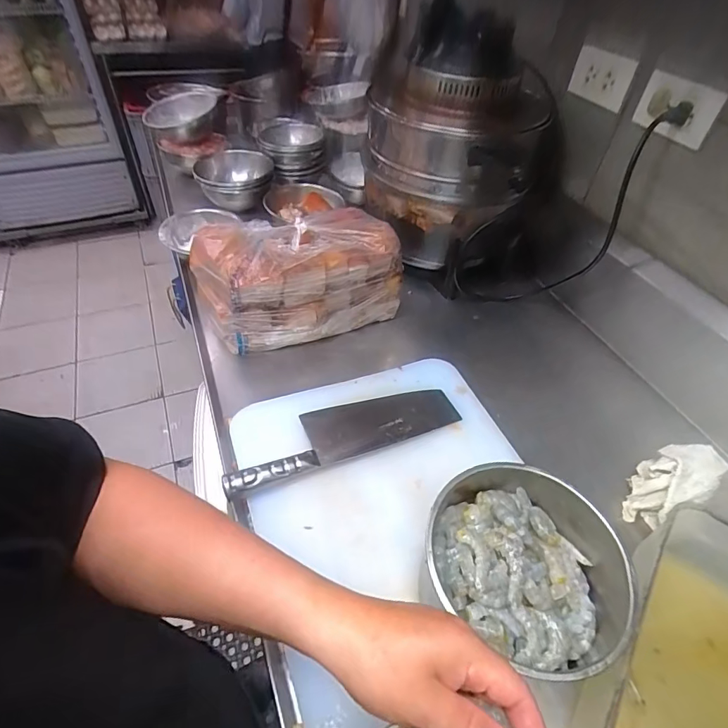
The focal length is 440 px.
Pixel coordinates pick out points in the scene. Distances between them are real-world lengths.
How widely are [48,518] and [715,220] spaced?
82.4cm

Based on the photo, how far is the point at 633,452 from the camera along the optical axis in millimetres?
671

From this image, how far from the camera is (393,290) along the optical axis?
2.468 ft

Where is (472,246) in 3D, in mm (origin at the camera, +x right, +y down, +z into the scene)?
(194, -210, 793)

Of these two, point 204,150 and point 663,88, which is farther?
point 204,150

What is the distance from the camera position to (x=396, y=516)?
530mm

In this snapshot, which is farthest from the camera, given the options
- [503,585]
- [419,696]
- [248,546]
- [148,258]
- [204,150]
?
[148,258]

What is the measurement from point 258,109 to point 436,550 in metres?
1.535

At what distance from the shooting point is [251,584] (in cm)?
29.0

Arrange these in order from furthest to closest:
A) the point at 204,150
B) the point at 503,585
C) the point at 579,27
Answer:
the point at 204,150 > the point at 579,27 > the point at 503,585

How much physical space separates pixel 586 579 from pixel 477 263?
584 mm

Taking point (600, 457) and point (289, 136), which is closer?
point (600, 457)

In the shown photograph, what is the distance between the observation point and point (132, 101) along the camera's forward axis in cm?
222.8

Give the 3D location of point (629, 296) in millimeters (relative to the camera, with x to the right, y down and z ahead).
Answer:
(459, -116, 770)

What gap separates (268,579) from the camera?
291 mm

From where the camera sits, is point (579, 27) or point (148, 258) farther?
point (148, 258)

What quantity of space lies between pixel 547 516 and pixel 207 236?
1.909 feet

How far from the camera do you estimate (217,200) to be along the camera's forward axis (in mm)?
1035

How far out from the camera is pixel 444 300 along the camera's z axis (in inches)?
33.59

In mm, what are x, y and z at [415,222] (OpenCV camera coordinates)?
(93, -256, 807)

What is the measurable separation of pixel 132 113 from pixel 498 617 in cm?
275.0

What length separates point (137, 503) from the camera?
0.319 metres

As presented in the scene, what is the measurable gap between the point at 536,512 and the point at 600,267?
1.729ft
